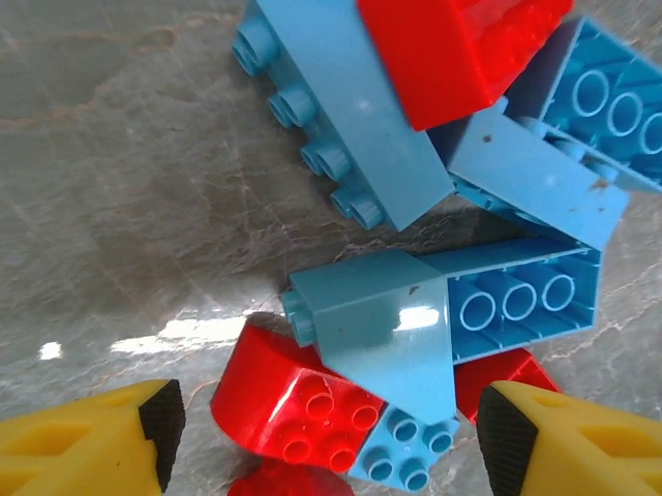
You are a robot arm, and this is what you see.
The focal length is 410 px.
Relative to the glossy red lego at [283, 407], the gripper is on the right.
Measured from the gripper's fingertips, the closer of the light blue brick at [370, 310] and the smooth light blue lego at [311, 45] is the light blue brick.
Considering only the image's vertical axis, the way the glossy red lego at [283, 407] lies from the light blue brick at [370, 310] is down.
